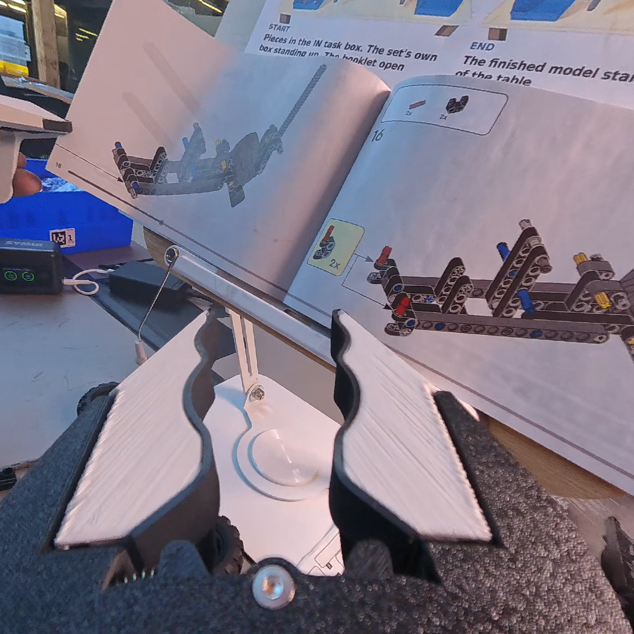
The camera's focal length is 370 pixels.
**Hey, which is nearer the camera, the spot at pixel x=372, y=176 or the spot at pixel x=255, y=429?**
The spot at pixel x=372, y=176

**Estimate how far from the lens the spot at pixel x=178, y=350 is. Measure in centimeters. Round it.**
10 centimetres

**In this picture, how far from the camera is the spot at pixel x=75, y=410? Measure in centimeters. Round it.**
30 centimetres

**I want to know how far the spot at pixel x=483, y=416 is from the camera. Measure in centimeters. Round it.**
17 centimetres

